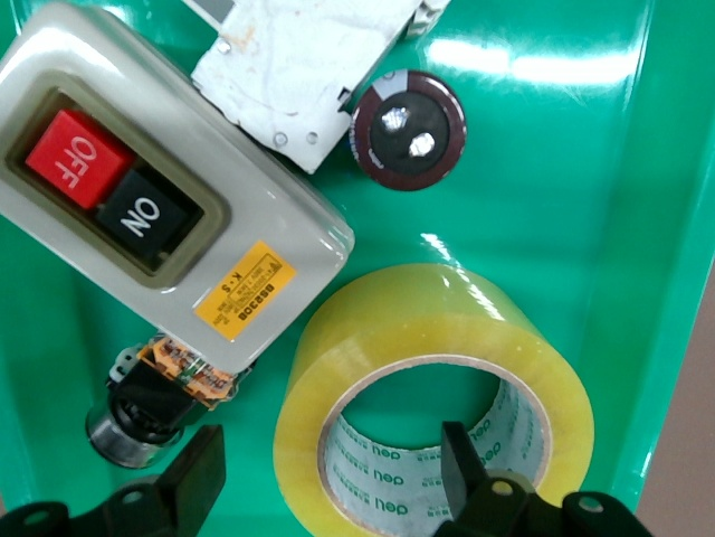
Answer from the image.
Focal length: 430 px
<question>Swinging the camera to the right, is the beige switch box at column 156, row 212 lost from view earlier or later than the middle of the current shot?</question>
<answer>Earlier.</answer>
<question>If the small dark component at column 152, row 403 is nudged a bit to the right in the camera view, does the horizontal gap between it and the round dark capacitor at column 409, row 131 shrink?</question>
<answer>Yes.</answer>
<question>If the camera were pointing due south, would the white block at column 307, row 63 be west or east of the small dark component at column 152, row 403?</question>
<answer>West.</answer>
